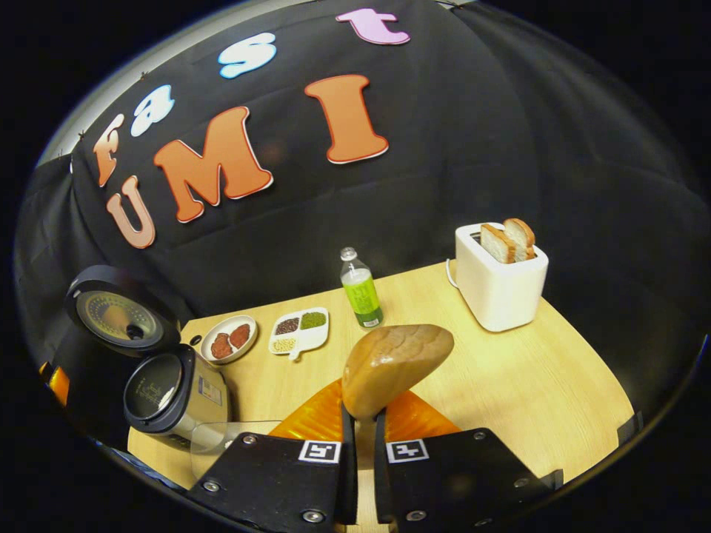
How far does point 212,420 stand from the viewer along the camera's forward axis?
269mm

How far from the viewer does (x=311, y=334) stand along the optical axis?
0.54 m

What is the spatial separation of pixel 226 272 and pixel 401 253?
58.0cm

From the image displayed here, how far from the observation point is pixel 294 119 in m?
0.52

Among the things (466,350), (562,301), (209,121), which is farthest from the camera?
(562,301)

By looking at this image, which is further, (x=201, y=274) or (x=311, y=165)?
(x=201, y=274)

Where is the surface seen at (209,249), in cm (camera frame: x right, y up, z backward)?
(-47.4, 6.4, -66.9)

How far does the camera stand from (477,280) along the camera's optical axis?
405 millimetres

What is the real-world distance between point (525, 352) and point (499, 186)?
563mm

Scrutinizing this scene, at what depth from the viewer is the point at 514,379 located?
28.3 cm

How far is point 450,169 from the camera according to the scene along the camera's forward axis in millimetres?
595

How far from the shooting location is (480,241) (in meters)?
0.44

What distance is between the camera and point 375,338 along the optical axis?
0.09 meters

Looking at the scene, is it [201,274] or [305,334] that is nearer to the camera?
[305,334]

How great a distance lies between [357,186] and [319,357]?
50.1 cm

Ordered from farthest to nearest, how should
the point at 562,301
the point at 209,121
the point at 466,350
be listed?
the point at 562,301
the point at 209,121
the point at 466,350

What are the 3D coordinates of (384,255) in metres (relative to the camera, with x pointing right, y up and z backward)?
(0.088, 0.040, -0.726)

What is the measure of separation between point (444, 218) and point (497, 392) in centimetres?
55.5

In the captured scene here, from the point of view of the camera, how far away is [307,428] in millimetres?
78

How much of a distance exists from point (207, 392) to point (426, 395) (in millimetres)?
384

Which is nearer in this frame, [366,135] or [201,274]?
[366,135]

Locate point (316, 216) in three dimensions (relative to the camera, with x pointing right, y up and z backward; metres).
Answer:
(-0.111, 0.162, -0.660)

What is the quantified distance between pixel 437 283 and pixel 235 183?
2.143 feet
